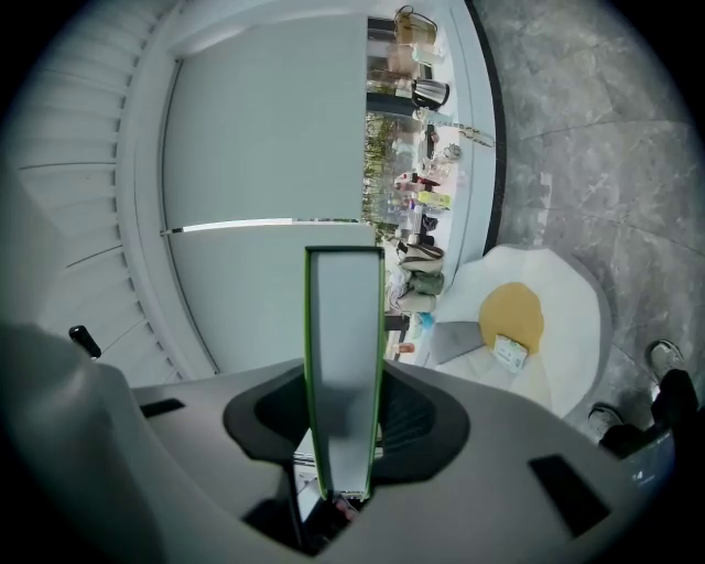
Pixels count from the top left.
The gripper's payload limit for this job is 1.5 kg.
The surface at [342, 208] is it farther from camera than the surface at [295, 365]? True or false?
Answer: True.
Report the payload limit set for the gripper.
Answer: 1.5 kg
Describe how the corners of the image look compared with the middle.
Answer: Much darker, almost black
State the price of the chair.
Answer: Can't tell from the photo
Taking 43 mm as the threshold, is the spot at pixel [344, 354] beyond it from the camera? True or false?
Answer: True.
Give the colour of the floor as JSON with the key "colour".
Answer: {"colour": "grey"}
